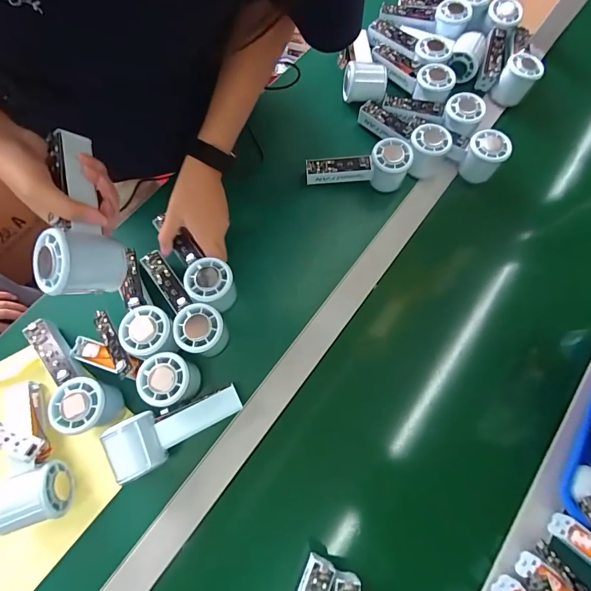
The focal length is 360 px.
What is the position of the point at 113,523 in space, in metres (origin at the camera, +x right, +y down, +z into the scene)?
(-0.204, 0.255, 0.407)

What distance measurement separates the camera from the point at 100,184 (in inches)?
13.25

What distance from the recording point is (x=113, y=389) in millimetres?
432

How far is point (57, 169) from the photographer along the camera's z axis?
0.325m

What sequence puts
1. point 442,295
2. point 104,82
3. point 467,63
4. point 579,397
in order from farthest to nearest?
point 442,295, point 467,63, point 579,397, point 104,82

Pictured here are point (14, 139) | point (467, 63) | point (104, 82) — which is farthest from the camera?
point (467, 63)

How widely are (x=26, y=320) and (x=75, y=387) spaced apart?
0.456 ft

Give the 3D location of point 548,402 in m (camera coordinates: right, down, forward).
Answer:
(0.379, 0.159, 0.540)

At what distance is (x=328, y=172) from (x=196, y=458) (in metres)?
0.418

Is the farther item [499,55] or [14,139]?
[499,55]

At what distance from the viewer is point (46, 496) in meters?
0.364

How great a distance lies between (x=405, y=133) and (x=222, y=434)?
496mm

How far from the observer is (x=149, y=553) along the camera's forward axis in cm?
40.5

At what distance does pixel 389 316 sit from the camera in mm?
1114

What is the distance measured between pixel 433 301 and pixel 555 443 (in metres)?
0.630

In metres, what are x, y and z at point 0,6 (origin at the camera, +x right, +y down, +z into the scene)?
(-0.253, -0.249, 0.298)

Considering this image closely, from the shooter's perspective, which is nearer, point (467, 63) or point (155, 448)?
point (155, 448)

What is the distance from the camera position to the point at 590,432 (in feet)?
1.487

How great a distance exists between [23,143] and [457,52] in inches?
24.79

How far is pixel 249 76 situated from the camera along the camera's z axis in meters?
0.394

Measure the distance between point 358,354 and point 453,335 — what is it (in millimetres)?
285

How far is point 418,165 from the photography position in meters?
0.543

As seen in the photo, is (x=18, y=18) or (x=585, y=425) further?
(x=585, y=425)
